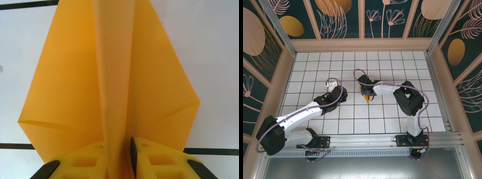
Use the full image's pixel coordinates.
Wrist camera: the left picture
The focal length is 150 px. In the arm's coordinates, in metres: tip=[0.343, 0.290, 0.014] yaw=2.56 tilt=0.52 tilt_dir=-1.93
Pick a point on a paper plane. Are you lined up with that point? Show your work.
Paper plane: pixel (71, 86)
Where the gripper would land: (122, 145)
Offset right in the image ≈ -0.032 m
Offset up in the image ≈ 0.039 m
Image right, in the arm's axes = (cos(yaw), sin(yaw)) = (cos(2.56), sin(2.56)) = (-0.836, 0.549)
Image up, in the arm's axes = (-sin(yaw), cos(yaw)) = (-0.549, -0.836)
Move = offset right · image right + offset up · image up = -0.032 · (-0.836, 0.549) + 0.039 · (-0.549, -0.836) = (0.005, -0.050) m
Goal = tip + move = (0.343, 0.290) + (0.005, -0.050) = (0.348, 0.240) m
Distance to move = √(0.005² + (-0.050)²) = 0.050 m
Lined up (within 0.02 m)? 0.050 ≥ 0.02, so no
